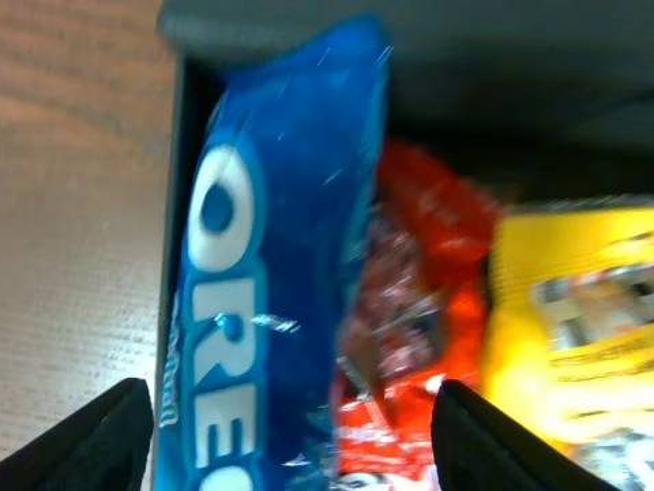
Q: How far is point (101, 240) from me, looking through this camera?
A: Roughly 180 mm
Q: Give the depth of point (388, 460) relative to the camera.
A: Roughly 149 mm
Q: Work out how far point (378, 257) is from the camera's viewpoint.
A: Roughly 146 mm
